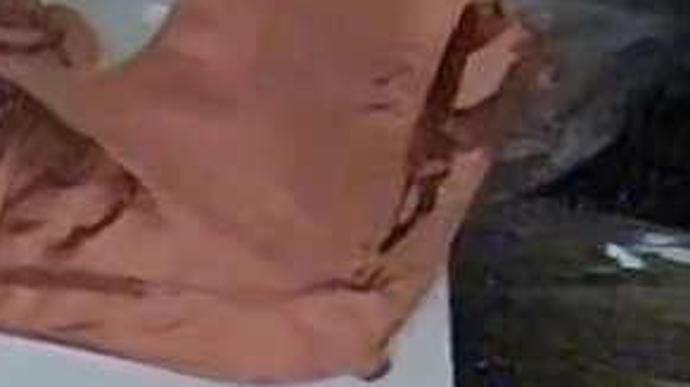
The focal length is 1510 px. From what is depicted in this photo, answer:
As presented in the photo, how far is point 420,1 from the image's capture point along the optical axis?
0.629 meters

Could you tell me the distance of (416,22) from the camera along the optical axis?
2.065ft

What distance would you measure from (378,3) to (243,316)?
16.2cm

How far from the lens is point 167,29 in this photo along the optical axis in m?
0.628

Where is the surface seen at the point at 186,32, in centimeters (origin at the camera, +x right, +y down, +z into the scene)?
(-6.6, -6.7, 62.6)

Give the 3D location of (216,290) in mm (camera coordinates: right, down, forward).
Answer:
(-46, 34, 537)

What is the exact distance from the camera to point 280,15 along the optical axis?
0.627m

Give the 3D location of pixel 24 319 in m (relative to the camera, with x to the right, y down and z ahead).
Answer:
(-0.112, 0.044, 0.527)

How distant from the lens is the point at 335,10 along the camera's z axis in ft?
2.057

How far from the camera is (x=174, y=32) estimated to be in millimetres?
625

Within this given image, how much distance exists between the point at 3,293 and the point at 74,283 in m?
0.025

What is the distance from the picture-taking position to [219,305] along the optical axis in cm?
53.6

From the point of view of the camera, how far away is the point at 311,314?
0.535 metres

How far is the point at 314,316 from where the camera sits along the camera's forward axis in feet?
1.752

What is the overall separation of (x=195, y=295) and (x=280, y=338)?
3.4 centimetres
